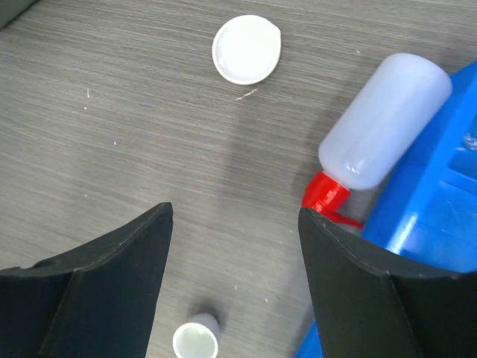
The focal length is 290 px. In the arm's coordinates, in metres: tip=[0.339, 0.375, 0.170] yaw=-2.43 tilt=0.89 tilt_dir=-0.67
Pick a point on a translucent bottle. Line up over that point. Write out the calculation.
Translucent bottle: at (408, 89)
Spot straight below the gripper: (270, 196)
Offset right in the image ≈ 0.111 m
Offset up in the image ≈ 0.086 m
Image right, in the arm's axes = (cos(yaw), sin(yaw)) = (cos(-2.43), sin(-2.43)) = (-0.757, -0.653)
Image up, in the arm's axes = (-sin(yaw), cos(yaw)) = (0.653, -0.757)
Move = offset right × image right + offset up × image up = 0.111 × (-0.757, -0.653) + 0.086 × (0.653, -0.757) = (-0.028, -0.138) m
Target = tip + move = (0.339, 0.375) + (-0.028, -0.138) = (0.311, 0.237) m
Distance to move = √((-0.028)² + (-0.138)²) = 0.141 m
Lined up already (within 0.02 m)? 0.141 ≥ 0.02, so no
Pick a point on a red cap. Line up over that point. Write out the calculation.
Red cap: at (325, 195)
Spot straight below the gripper: (270, 196)
Offset right in the image ≈ 0.052 m
Offset up in the image ≈ 0.003 m
Image right, in the arm's axes = (cos(yaw), sin(yaw)) = (cos(-2.43), sin(-2.43)) = (-0.757, -0.653)
Image up, in the arm's axes = (-sin(yaw), cos(yaw)) = (0.653, -0.757)
Move = offset right × image right + offset up × image up = 0.052 × (-0.757, -0.653) + 0.003 × (0.653, -0.757) = (-0.037, -0.036) m
Target = tip + move = (0.339, 0.375) + (-0.037, -0.036) = (0.302, 0.339) m
Distance to move = √((-0.037)² + (-0.036)²) = 0.052 m
Lined up already (within 0.02 m)? 0.052 ≥ 0.02, so no
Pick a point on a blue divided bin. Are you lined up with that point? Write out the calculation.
Blue divided bin: at (431, 239)
Spot straight below the gripper: (270, 196)
Offset right in the image ≈ 0.150 m
Offset up in the image ≈ -0.038 m
Image right, in the arm's axes = (cos(yaw), sin(yaw)) = (cos(-2.43), sin(-2.43)) = (-0.757, -0.653)
Image up, in the arm's axes = (-sin(yaw), cos(yaw)) = (0.653, -0.757)
Move = offset right × image right + offset up × image up = 0.150 × (-0.757, -0.653) + (-0.038) × (0.653, -0.757) = (-0.138, -0.069) m
Target = tip + move = (0.339, 0.375) + (-0.138, -0.069) = (0.201, 0.306) m
Distance to move = √((-0.138)² + (-0.069)²) = 0.154 m
Lined up (within 0.02 m)? 0.154 ≥ 0.02, so no
